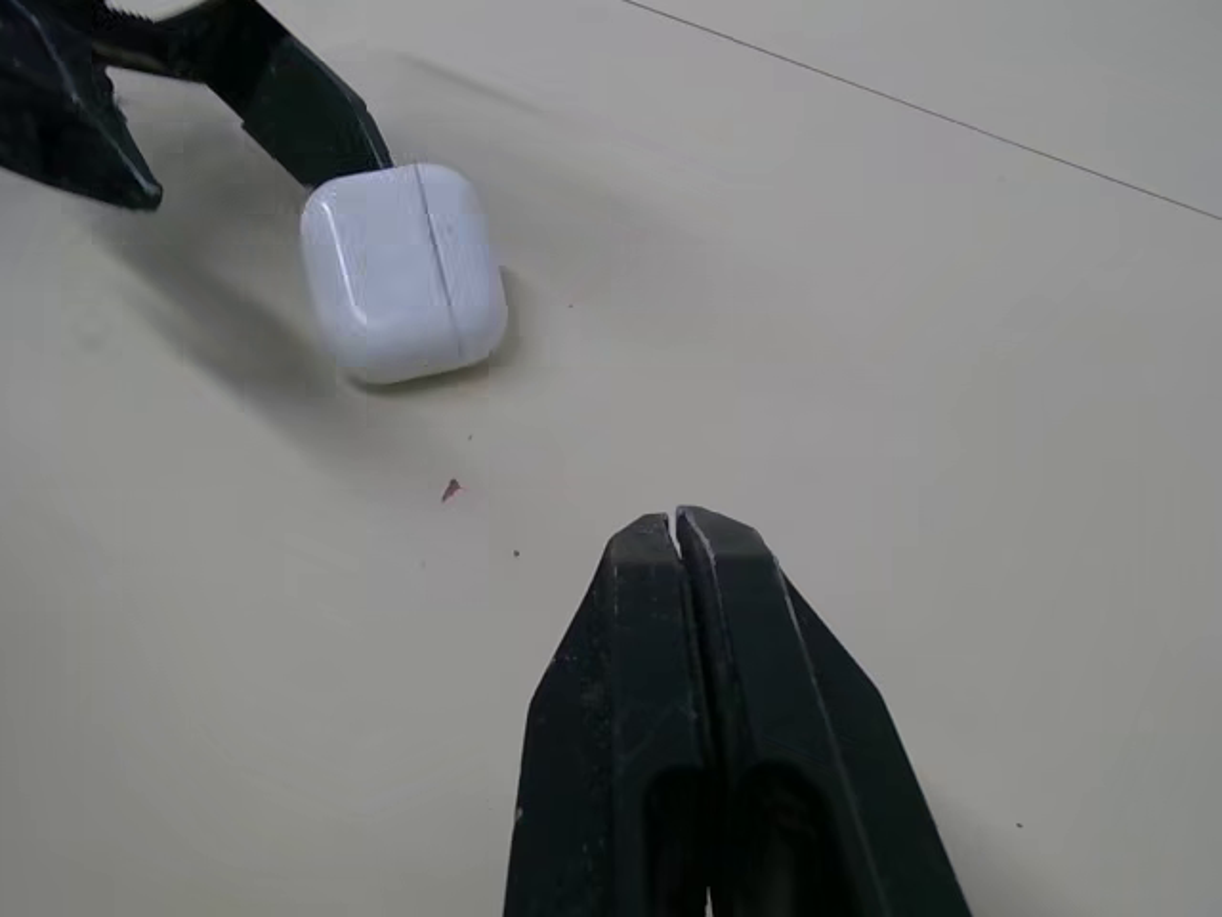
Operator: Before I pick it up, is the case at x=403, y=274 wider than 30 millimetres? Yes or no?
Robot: yes
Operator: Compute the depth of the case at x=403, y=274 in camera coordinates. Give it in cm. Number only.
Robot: 18.1
